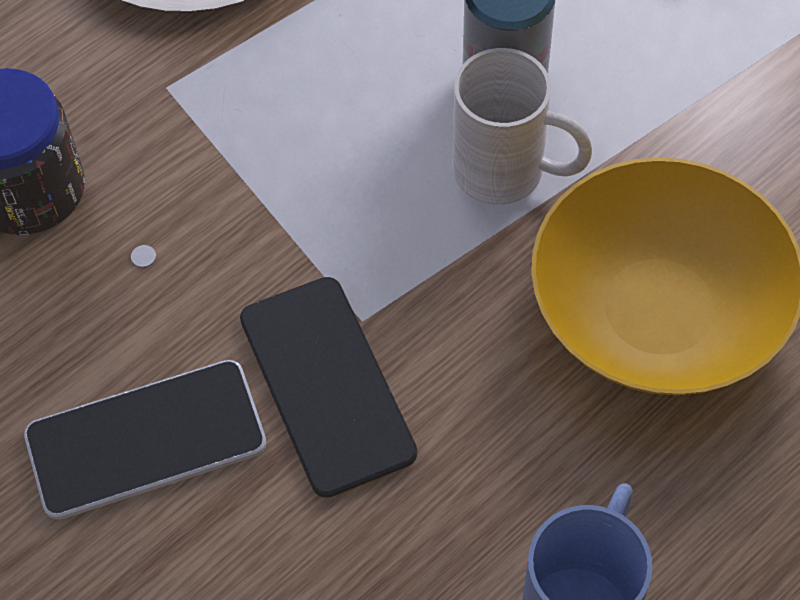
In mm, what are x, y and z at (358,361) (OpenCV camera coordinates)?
(-29, 44, 1194)

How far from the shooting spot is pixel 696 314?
1.213 m

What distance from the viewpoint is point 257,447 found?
1.163m

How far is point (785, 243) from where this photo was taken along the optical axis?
46.81 inches

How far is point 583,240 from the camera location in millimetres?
1226

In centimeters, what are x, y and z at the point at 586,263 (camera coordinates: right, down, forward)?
(13.6, -2.7, 122.6)

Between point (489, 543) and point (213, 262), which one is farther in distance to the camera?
point (213, 262)

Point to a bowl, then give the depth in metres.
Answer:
(667,276), 1.228 metres

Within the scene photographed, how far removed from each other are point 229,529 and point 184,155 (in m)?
0.310

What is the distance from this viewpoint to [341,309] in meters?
1.214

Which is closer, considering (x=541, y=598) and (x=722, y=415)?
(x=541, y=598)

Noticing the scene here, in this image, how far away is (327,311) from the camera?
121.4cm

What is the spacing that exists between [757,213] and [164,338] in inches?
17.19

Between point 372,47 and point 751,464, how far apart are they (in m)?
0.449

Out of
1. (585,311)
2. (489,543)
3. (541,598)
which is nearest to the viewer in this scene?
(541,598)

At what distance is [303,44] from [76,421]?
14.40 inches

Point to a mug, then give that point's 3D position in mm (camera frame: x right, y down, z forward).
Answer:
(513, 147), at (81, -109, 1200)

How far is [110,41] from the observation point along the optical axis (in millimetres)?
1347

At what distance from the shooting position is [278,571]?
112.7cm
